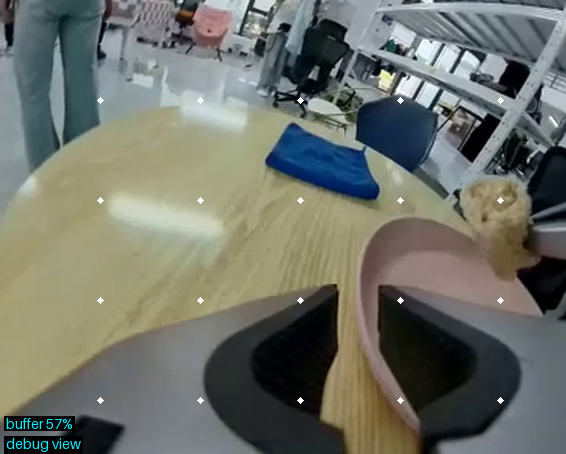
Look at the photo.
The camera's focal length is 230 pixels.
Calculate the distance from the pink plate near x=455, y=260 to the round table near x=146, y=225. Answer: It's about 0.33 m.
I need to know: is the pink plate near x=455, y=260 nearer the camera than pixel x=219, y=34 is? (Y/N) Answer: Y
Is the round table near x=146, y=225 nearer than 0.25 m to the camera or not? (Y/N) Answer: Y
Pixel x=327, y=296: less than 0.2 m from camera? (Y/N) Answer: Y
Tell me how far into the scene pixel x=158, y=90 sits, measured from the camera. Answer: I'd estimate 2.23 m.
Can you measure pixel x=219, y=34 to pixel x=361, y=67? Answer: 3.36 m or so.
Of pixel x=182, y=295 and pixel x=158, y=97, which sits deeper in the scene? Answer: It would be pixel x=158, y=97.
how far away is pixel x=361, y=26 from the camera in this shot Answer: Pixel x=361, y=26 sits about 3.60 m away.
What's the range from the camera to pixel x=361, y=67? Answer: 4.46 m or so.
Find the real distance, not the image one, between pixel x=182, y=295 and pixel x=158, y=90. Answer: Looks like 2.86 m.
